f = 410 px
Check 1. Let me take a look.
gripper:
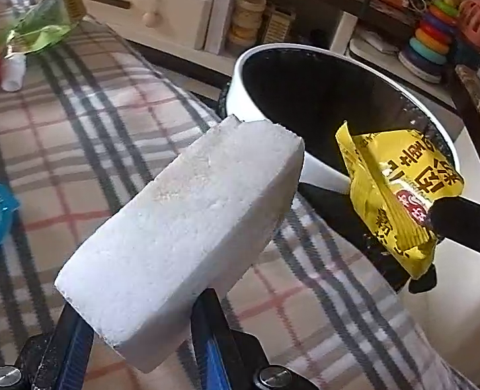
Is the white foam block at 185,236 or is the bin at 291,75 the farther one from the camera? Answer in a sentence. My answer is the bin.
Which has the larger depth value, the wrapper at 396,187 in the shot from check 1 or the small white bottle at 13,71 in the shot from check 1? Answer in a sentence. The small white bottle is more distant.
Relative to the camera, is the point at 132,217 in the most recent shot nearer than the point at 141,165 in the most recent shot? yes
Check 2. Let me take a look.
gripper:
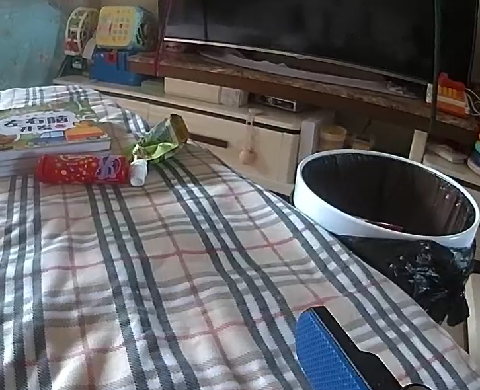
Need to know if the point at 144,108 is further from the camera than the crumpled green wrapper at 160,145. yes
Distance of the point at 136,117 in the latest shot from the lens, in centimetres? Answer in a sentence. The point at 136,117 in the latest shot sits about 58.2 cm away.
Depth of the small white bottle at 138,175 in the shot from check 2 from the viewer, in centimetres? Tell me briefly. 39.8 cm.
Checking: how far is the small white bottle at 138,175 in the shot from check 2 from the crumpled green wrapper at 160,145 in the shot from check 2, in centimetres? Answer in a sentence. They're about 5.1 cm apart.
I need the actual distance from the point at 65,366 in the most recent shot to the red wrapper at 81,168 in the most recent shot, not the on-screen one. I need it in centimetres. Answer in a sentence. My estimate is 23.1 cm.
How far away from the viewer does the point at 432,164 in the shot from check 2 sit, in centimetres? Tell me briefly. Somewhere near 113.6 cm.
